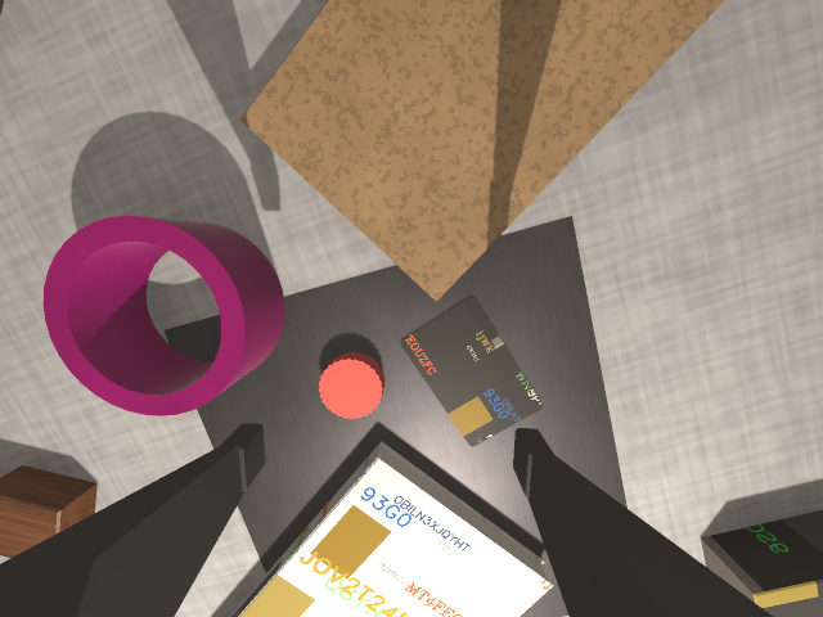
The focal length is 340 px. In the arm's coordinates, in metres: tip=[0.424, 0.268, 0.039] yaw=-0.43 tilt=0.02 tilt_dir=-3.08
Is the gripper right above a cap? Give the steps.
Cap: at (351, 386)
Where the gripper would land: (402, 364)
Error right in the image ~ -0.030 m
Error up in the image ~ -0.009 m
Image right, in the arm's axes = (cos(yaw), sin(yaw)) = (cos(-0.43), sin(-0.43)) = (0.909, -0.417)
Image up, in the arm's axes = (-sin(yaw), cos(yaw)) = (0.417, 0.909)
Move = error right * image right + error up * image up = -0.030 * (0.909, -0.417) + (-0.009) * (0.417, 0.909) = (-0.031, 0.004) m
Goal = tip + move = (0.424, 0.268) + (-0.031, 0.004) = (0.393, 0.272) m
Length of the move = sqrt((-0.031)**2 + 0.004**2) = 0.031 m
Lined up (within 0.02 m)? 0.031 >= 0.02, so no
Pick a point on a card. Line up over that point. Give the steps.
Card: at (471, 372)
Where the gripper would land: (402, 364)
Error right in the image ~ 0.043 m
Error up in the image ~ -0.003 m
Image right, in the arm's axes = (cos(yaw), sin(yaw)) = (cos(-0.43), sin(-0.43)) = (0.909, -0.417)
Image up, in the arm's axes = (-sin(yaw), cos(yaw)) = (0.417, 0.909)
Move = error right * image right + error up * image up = 0.043 * (0.909, -0.417) + (-0.003) * (0.417, 0.909) = (0.038, -0.021) m
Goal = tip + move = (0.424, 0.268) + (0.038, -0.021) = (0.462, 0.247) m
Length of the move = sqrt(0.038**2 + (-0.021)**2) = 0.043 m
Lined up before the move (within 0.02 m)? 0.043 >= 0.02, so no
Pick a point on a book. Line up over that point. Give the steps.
Book: at (399, 555)
Where the gripper would land: (402, 364)
Error right in the image ~ -0.001 m
Error up in the image ~ -0.123 m
Image right, in the arm's axes = (cos(yaw), sin(yaw)) = (cos(-0.43), sin(-0.43)) = (0.909, -0.417)
Image up, in the arm's axes = (-sin(yaw), cos(yaw)) = (0.417, 0.909)
Move = error right * image right + error up * image up = -0.001 * (0.909, -0.417) + (-0.123) * (0.417, 0.909) = (-0.052, -0.111) m
Goal = tip + move = (0.424, 0.268) + (-0.052, -0.111) = (0.372, 0.157) m
Length of the move = sqrt((-0.052)**2 + (-0.111)**2) = 0.123 m
Lined up before the move (within 0.02 m)? 0.123 >= 0.02, so no
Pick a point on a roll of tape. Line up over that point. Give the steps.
Roll of tape: at (121, 323)
Where the gripper would land: (402, 364)
Error right in the image ~ -0.160 m
Error up in the image ~ 0.029 m
Image right, in the arm's axes = (cos(yaw), sin(yaw)) = (cos(-0.43), sin(-0.43)) = (0.909, -0.417)
Image up, in the arm's axes = (-sin(yaw), cos(yaw)) = (0.417, 0.909)
Move = error right * image right + error up * image up = -0.160 * (0.909, -0.417) + 0.029 * (0.417, 0.909) = (-0.133, 0.093) m
Goal = tip + move = (0.424, 0.268) + (-0.133, 0.093) = (0.291, 0.361) m
Length of the move = sqrt((-0.133)**2 + 0.093**2) = 0.162 m
Lined up before the move (within 0.02 m)? 0.162 >= 0.02, so no
